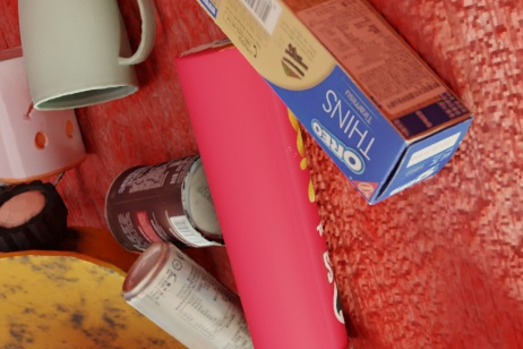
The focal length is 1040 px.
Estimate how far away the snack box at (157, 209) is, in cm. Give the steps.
Edges: (104, 209), (215, 210)
Real size: about 8.3 cm
Size in the image = sqrt((215 - 104)^2 + (210 - 209)^2) = 111 px
Depth = focal length * real size / size in the image = 1040 * 8.3 / 111 = 77.8 cm
